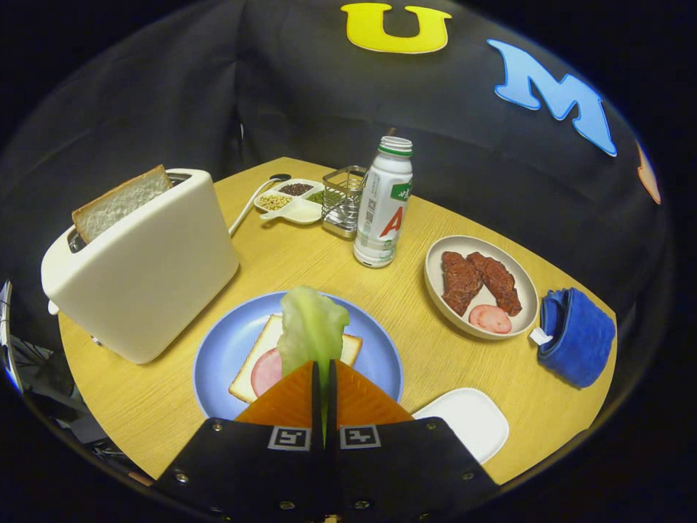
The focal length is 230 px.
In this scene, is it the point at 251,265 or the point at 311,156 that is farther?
the point at 311,156

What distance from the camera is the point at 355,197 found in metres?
0.344

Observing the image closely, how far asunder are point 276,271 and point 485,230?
443 millimetres

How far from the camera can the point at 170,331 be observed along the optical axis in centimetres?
20.8

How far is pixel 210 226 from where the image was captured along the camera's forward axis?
0.228 metres

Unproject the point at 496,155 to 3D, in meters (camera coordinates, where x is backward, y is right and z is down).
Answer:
(-0.404, 0.353, -0.279)

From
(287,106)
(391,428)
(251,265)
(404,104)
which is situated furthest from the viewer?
(287,106)

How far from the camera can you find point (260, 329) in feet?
0.790

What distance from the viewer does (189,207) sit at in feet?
0.611

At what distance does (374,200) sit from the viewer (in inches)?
10.82

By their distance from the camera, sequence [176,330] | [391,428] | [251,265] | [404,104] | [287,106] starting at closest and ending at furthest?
[391,428]
[176,330]
[251,265]
[404,104]
[287,106]

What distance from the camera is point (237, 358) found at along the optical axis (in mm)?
211

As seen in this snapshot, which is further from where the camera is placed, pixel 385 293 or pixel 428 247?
pixel 428 247

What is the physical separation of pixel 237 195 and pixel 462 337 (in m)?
0.538

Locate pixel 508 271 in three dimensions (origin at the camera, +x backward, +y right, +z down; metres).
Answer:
(-0.330, 0.276, 0.017)

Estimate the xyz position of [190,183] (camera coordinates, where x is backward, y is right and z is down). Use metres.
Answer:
(-0.178, -0.152, -0.090)

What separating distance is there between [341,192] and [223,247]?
8.14 inches

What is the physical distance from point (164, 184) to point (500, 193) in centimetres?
63.3

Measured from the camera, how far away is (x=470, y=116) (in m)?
0.375

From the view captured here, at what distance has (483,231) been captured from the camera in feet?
1.485

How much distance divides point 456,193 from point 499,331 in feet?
1.352

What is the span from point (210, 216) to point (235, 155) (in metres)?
0.782

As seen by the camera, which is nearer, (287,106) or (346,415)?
(346,415)
